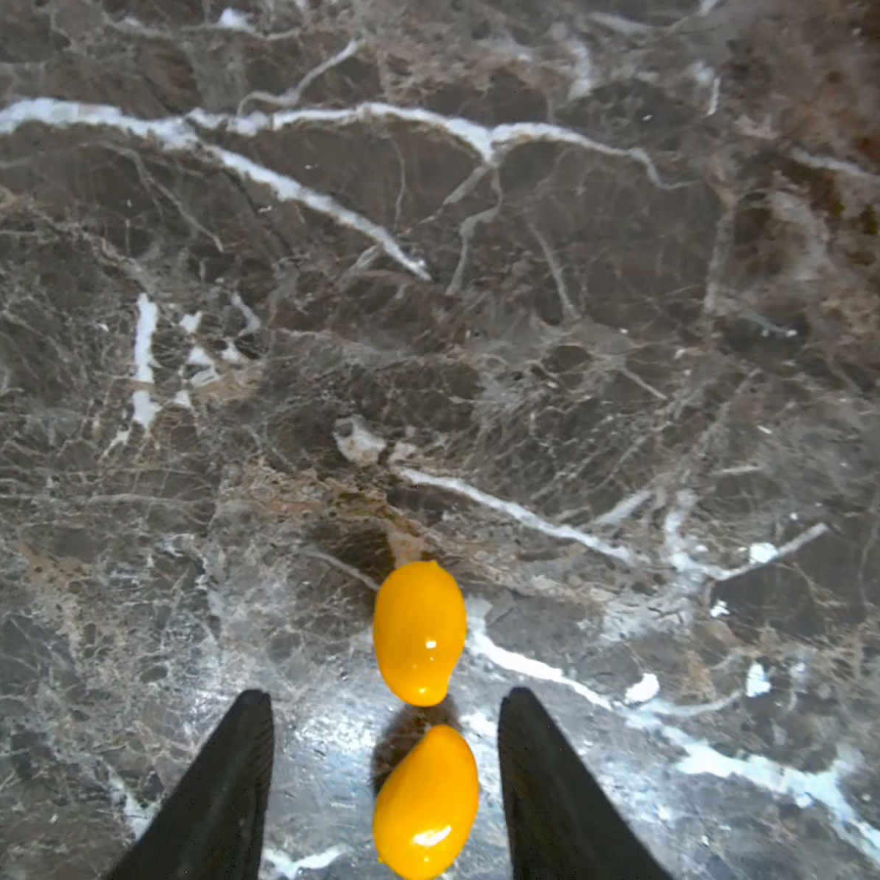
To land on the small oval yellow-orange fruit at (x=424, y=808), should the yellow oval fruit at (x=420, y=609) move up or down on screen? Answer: down
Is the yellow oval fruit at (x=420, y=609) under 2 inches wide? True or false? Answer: True
